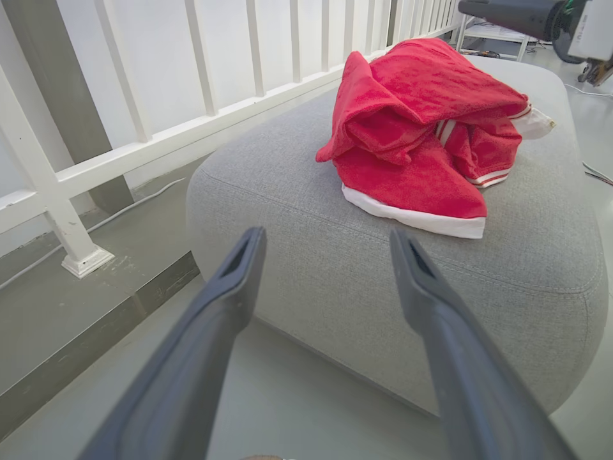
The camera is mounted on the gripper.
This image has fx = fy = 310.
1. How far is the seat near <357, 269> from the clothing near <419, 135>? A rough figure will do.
15 cm
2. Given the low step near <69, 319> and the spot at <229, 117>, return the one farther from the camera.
the spot at <229, 117>
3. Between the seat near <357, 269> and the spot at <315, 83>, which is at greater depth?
the spot at <315, 83>
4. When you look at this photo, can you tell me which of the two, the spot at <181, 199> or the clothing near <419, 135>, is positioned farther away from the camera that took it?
the spot at <181, 199>
